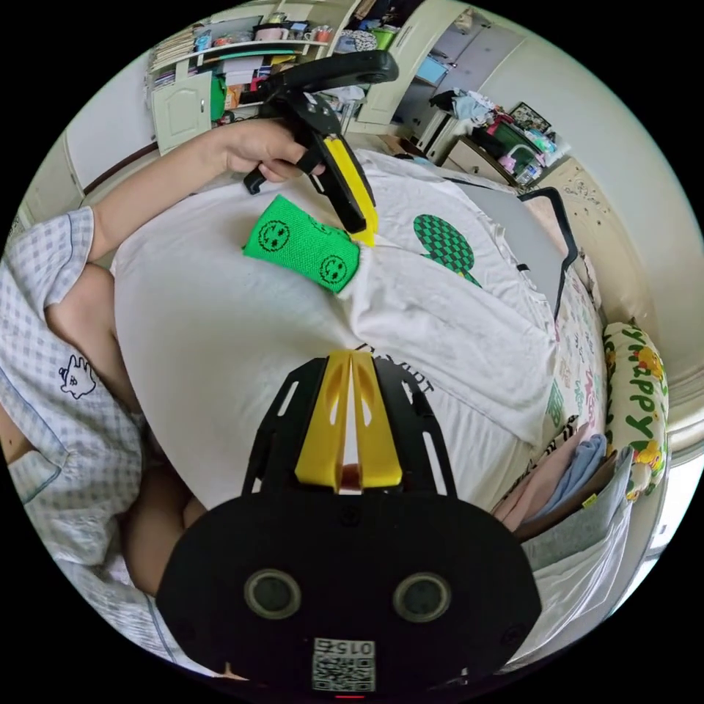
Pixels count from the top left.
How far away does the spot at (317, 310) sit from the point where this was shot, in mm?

189

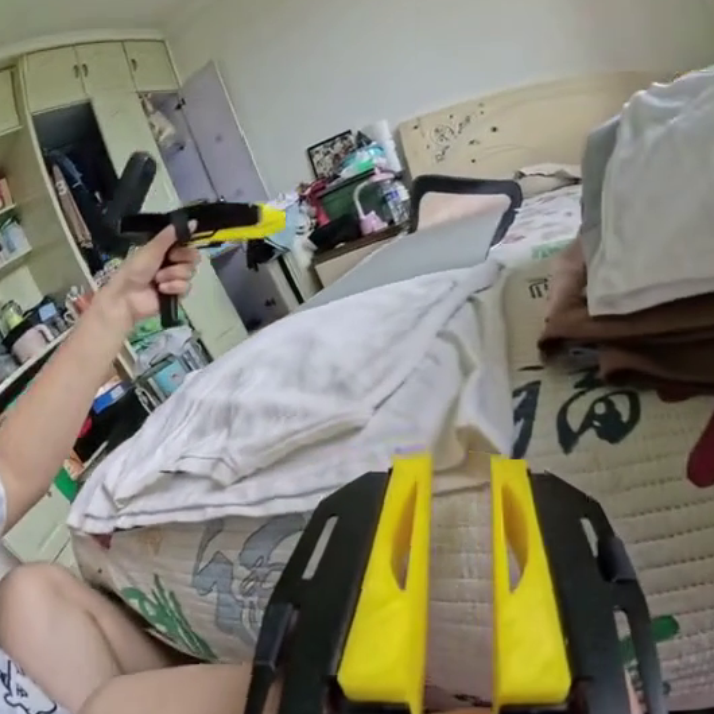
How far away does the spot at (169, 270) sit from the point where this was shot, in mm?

402

